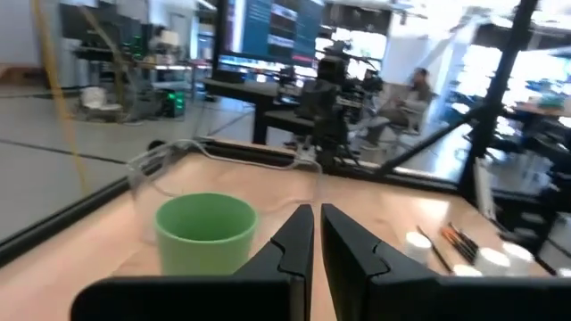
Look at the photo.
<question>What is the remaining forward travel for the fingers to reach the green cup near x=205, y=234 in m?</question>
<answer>0.145 m.</answer>
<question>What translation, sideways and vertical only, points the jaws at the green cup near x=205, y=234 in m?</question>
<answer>Left: 0.091 m, down: 0.106 m.</answer>
